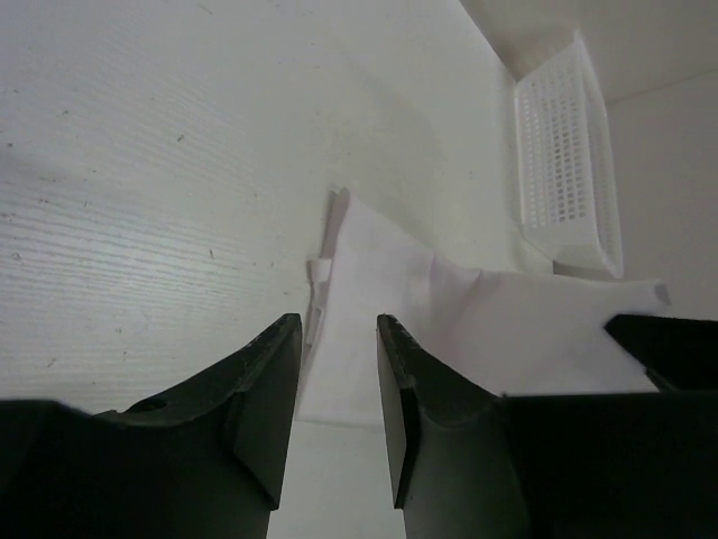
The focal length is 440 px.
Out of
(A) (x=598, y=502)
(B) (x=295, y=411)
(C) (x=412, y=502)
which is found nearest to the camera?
(A) (x=598, y=502)

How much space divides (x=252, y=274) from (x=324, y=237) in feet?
0.24

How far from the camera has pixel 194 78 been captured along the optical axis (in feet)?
0.81

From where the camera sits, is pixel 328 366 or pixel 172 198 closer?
pixel 172 198

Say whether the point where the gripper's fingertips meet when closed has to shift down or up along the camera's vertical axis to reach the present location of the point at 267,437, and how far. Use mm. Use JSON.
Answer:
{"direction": "down", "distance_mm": 21}

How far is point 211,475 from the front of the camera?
2.52 inches

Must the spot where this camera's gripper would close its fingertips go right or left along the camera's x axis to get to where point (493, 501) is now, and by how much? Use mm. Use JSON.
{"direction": "right", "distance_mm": 18}

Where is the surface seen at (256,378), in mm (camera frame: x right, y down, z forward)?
(-20, 22, 91)

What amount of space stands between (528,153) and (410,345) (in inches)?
25.44

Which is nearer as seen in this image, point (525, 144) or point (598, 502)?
point (598, 502)

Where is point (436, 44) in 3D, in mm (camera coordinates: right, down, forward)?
(100, -267, 502)

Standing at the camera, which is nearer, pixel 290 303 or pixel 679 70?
pixel 290 303

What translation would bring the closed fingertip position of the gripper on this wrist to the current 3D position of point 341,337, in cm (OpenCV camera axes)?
(-0.2, 2.8, 17.2)

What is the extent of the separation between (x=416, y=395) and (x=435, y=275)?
1.196ft

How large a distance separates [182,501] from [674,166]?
90.8 cm

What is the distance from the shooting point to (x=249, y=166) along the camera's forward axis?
0.27 meters

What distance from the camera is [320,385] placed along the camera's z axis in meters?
0.30

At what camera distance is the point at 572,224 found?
0.59 m

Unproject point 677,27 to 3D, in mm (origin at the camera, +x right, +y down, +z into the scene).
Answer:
(478, -363, 636)

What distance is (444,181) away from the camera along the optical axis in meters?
0.48

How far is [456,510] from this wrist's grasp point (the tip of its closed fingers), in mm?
97

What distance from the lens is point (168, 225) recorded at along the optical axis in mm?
227

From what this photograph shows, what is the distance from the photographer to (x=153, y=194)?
22.2 cm

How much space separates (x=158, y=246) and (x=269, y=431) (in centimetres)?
15.0

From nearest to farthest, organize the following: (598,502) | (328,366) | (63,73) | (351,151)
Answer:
(598,502) → (63,73) → (328,366) → (351,151)

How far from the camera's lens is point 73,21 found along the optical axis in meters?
0.20

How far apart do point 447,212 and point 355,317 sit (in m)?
0.20
